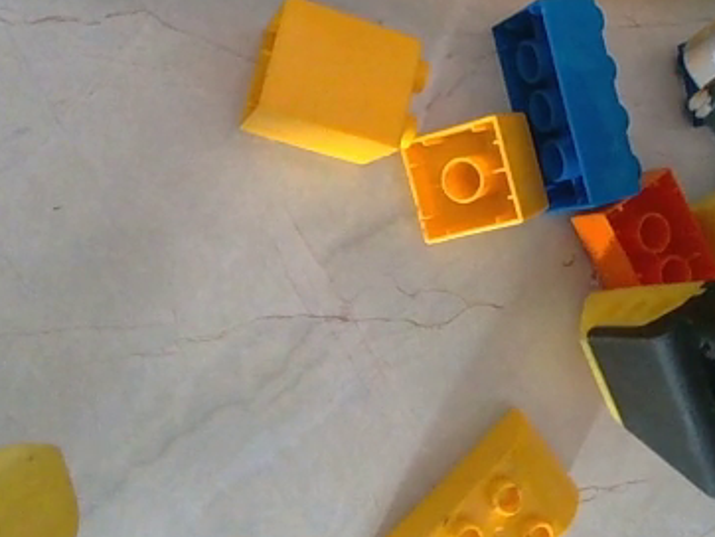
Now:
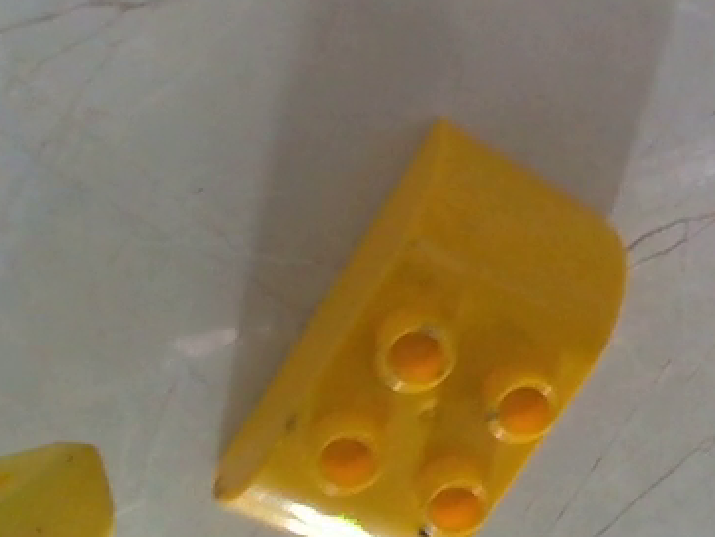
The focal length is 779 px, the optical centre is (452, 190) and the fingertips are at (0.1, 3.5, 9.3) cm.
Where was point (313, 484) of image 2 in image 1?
out of view
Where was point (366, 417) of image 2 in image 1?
[478, 524]
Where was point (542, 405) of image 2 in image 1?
out of view
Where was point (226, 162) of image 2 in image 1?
[426, 401]
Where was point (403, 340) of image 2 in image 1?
[506, 490]
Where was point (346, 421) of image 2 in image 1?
[471, 523]
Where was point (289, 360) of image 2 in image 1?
[424, 503]
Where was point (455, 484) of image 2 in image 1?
out of view
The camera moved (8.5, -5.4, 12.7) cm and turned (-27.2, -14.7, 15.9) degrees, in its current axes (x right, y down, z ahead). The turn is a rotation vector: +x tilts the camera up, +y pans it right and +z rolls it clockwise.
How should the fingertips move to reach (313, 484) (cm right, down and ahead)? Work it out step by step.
Same point in image 1: out of view, so can't triangulate
Estimated depth ≈ 9.8 cm
Right of the camera = (x − centre x) × depth / focal length = (313 − 452) × 9.8 / 779 = -1.7 cm
Down from the camera = (y − centre y) × depth / focal length = (484 − 190) × 9.8 / 779 = 3.7 cm
From the fingertips = (right, down, depth) − fingertips = (-1.7, 3.7, 9.8) − (0.1, 3.5, 9.3) = (-1.8, 0.2, 0.5) cm
Between the fingers? yes
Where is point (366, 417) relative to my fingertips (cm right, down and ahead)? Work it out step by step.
Same point in image 1: (478, 524)
Lens distortion: small
With the camera's turn undone = (478, 524) rotated by (27.2, 14.7, -15.9) degrees = (714, 98)
Shift in x = 714 − 366 = 348 px
Pixels from centre = 714 − 452 = 262 px
Depth = (focal length × move right − pixels from centre × move ahead) / shift = (779 × 8.5 − 262 × 12.7) / 348 = (6621.5 − 3327.4) / 348 = 3294.1 / 348 = 9.5 cm
Right of the camera = (x − centre x) × depth / focal length = (366 − 452) × 9.5 / 779 = -1.0 cm
Down from the camera = (y − centre y) × depth / focal length = (417 − 190) × 9.5 / 779 = 2.8 cm
From the fingertips = (right, down, depth) − fingertips = (-1.0, 2.8, 9.5) − (0.1, 3.5, 9.3) = (-1.1, -0.7, 0.2) cm
Between the fingers? yes
